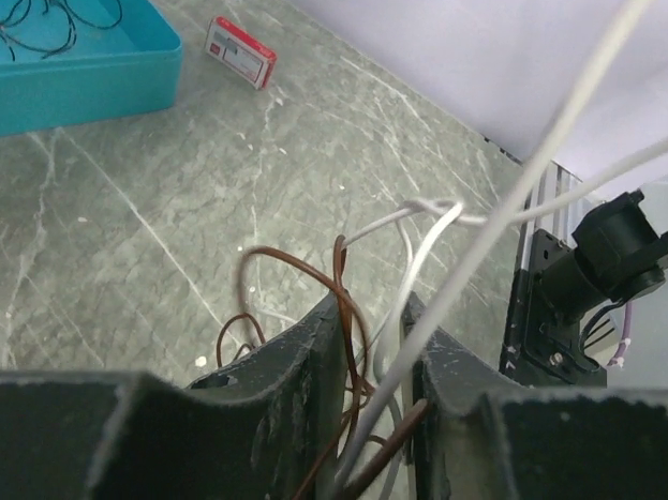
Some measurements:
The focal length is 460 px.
**Question:** How long is the small red-and-white box physically (cm)?
**Answer:** 7 cm.

**Question:** Of the teal tray and the small red-and-white box, which one is farther from the camera?
**Answer:** The small red-and-white box.

**Question:** From the teal tray at x=112, y=77, how far is the small red-and-white box at x=232, y=45 (cm)?
**Answer:** 15 cm.

